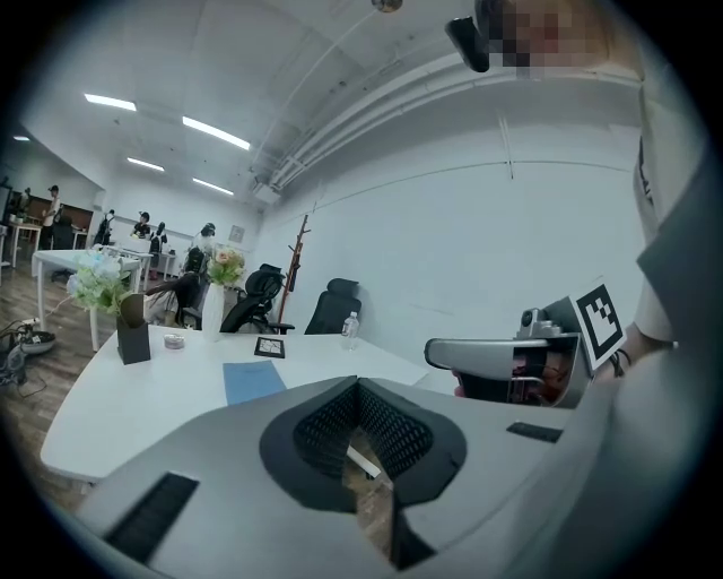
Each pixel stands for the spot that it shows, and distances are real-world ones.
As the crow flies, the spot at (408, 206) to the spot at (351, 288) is 0.83 m.
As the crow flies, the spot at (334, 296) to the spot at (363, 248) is 0.52 m.
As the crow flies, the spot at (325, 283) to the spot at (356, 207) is 0.89 m.
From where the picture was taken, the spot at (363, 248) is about 1.54 m away.
